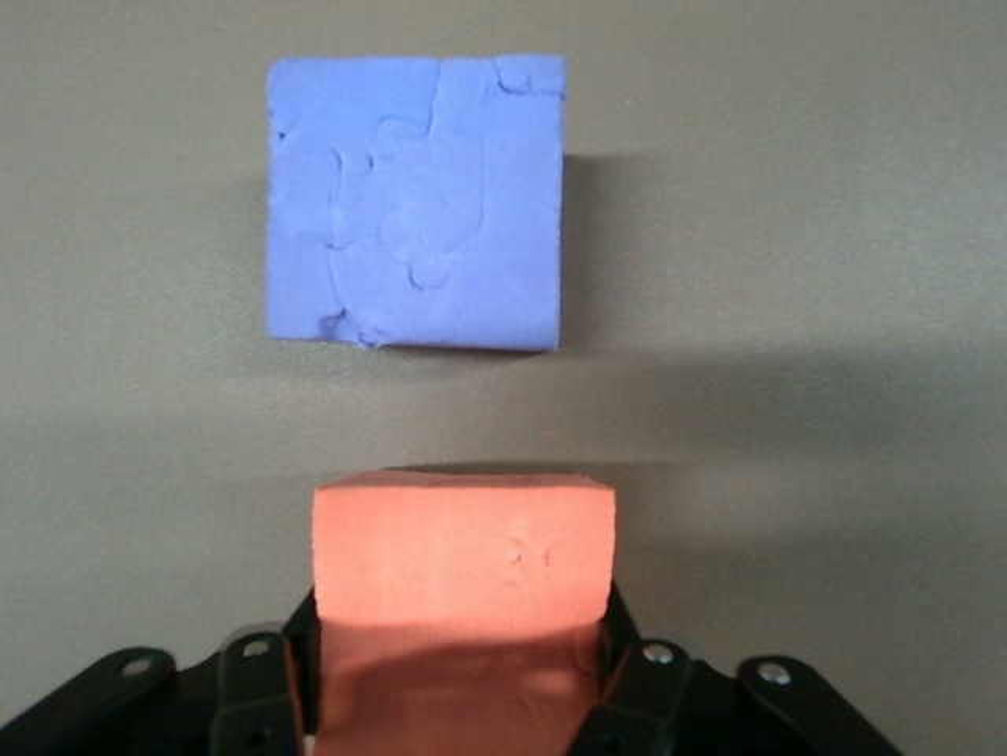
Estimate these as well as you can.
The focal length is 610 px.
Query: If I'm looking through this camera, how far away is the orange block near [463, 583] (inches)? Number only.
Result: 5.1
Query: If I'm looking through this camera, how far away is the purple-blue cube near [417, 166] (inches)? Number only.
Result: 4.9
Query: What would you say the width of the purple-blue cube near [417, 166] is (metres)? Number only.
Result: 0.060
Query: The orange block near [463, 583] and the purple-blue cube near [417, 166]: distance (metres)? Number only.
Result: 0.087
